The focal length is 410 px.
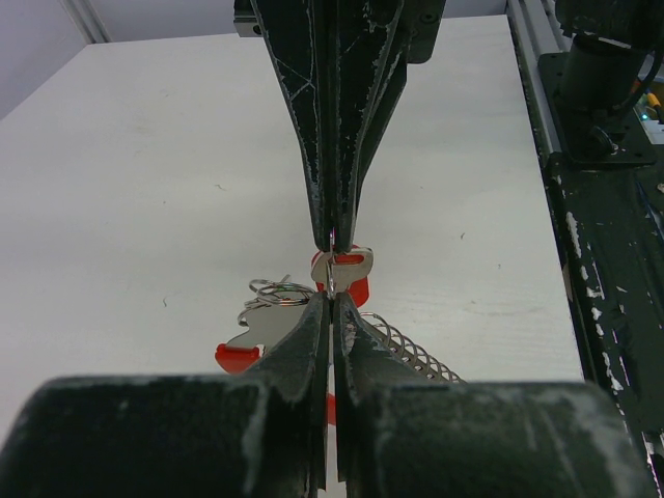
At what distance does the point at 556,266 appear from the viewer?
0.992 ft

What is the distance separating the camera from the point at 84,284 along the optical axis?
352mm

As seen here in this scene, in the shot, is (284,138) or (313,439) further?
(284,138)

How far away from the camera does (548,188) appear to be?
0.36 meters

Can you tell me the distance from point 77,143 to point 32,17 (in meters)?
0.31

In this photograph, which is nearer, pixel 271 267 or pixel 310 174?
pixel 310 174

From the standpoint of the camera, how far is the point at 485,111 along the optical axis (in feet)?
1.42

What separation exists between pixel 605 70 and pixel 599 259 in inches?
7.09

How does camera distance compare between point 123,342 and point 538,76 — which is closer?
point 123,342

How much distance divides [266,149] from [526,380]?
1.090 feet

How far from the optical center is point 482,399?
0.03m

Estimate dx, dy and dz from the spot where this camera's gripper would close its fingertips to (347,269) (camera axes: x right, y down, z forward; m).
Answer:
(0.005, -0.012, -0.004)

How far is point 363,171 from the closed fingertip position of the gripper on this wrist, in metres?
0.05

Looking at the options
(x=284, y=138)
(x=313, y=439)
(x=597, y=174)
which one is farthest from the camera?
(x=284, y=138)

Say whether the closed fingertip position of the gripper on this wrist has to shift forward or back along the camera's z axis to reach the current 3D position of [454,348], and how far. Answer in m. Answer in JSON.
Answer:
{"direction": "forward", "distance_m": 0.123}

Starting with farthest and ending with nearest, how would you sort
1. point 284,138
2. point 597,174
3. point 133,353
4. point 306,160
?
1. point 284,138
2. point 597,174
3. point 133,353
4. point 306,160

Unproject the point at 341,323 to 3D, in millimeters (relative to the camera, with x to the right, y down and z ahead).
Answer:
(1, 20, 109)

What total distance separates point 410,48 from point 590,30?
0.900 feet

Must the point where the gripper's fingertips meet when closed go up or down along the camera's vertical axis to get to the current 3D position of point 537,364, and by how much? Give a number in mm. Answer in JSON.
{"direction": "down", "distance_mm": 55}

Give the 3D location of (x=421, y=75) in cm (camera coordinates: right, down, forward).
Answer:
(10.3, -21.4, 49.8)

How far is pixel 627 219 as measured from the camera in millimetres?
316

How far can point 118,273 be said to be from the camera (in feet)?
1.17

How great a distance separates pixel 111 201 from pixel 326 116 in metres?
0.38

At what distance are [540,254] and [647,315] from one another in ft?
0.26

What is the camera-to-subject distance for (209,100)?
52.7 centimetres

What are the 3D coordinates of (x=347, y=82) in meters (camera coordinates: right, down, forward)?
(0.002, -0.046, 0.113)

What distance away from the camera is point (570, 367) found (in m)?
0.25
